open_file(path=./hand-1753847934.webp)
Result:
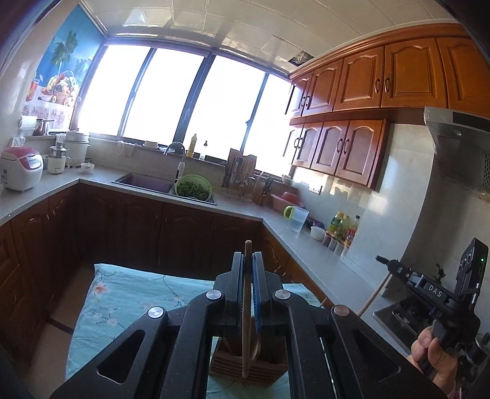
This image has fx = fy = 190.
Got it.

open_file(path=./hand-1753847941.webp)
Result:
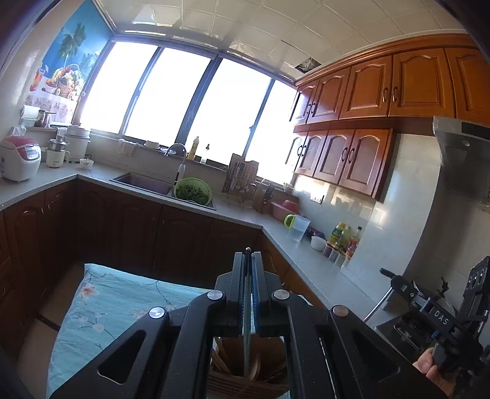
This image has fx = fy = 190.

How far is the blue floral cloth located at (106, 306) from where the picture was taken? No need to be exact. 0.3 m.
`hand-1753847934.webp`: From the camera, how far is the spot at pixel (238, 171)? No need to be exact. 1.6 m.
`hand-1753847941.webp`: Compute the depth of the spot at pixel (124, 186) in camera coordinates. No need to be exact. 1.0 m.
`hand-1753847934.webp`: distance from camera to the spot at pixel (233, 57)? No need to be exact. 1.5 m.
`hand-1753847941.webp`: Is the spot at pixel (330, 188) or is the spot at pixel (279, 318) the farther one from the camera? The spot at pixel (330, 188).
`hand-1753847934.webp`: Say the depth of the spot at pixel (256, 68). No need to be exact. 1.7 m.
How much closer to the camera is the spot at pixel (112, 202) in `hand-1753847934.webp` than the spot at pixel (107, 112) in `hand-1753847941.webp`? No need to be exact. 0.3 m.
